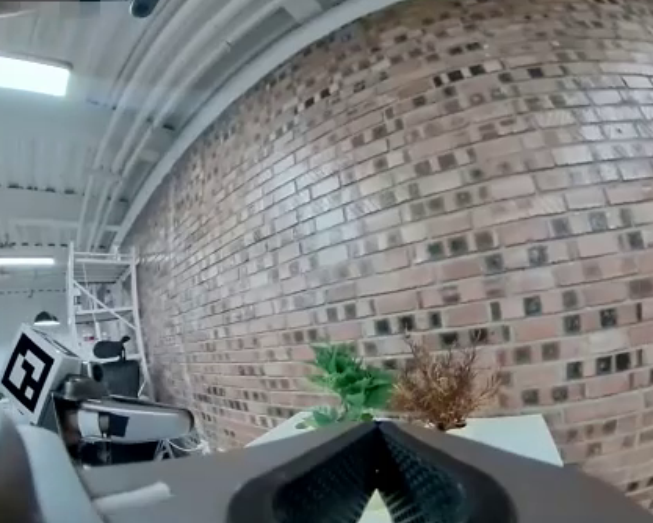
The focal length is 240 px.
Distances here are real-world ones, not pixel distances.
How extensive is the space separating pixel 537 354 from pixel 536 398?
4.69 inches

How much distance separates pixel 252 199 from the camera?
1.035m

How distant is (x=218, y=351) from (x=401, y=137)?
1.202 m

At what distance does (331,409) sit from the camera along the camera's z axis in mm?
482

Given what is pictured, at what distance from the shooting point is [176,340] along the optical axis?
4.733 feet

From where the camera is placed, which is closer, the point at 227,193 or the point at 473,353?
the point at 473,353

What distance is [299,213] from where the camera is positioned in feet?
2.837

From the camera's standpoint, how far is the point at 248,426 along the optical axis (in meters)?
0.971

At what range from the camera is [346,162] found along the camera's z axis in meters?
0.775

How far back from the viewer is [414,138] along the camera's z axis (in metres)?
0.651

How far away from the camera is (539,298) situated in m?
0.411

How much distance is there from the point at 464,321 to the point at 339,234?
45.6 centimetres

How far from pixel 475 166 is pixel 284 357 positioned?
0.883 metres

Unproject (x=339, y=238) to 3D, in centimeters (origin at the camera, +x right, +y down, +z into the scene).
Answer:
(3.8, -7.2, 75.8)

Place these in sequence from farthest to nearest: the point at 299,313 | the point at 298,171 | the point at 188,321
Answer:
the point at 188,321
the point at 298,171
the point at 299,313

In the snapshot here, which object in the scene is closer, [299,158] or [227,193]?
[299,158]

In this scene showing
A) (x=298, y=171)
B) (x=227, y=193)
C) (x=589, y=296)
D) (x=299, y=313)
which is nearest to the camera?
(x=589, y=296)

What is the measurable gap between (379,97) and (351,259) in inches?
22.00

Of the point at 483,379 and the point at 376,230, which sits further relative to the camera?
the point at 376,230

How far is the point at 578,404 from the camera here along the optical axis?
0.298 meters

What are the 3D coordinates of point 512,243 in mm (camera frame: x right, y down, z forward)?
(442, -63, 466)

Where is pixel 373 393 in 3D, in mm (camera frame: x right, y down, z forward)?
(99, 302, 477)

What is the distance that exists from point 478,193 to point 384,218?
26.6 cm
